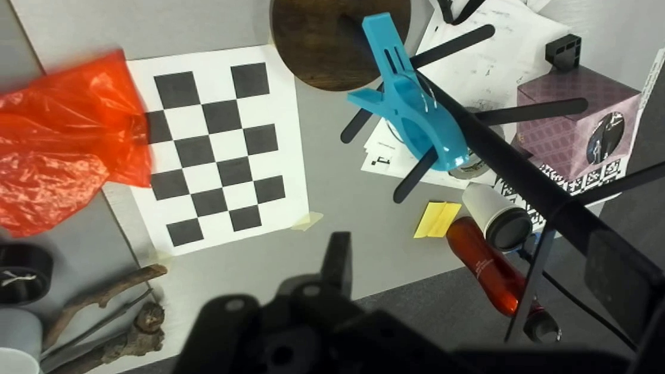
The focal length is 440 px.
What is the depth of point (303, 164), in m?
0.607
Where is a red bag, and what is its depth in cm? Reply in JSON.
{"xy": [65, 130], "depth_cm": 44.5}
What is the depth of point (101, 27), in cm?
42.9
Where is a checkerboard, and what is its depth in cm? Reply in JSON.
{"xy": [218, 147], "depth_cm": 54.5}
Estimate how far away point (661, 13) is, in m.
0.706
